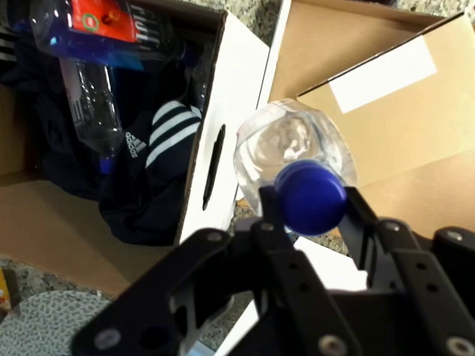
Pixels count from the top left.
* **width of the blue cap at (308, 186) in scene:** 2.8 cm
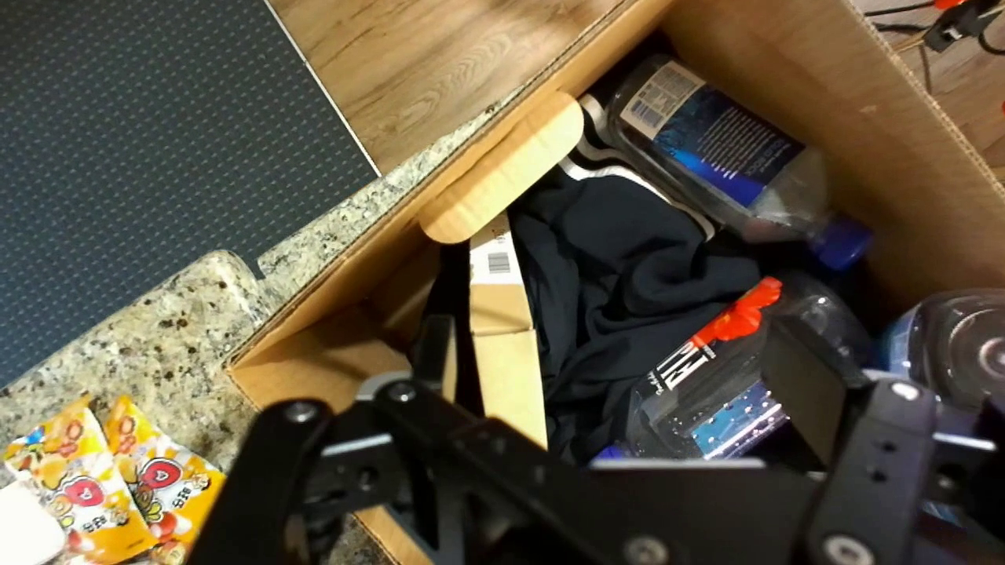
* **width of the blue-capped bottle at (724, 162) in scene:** 6.5 cm
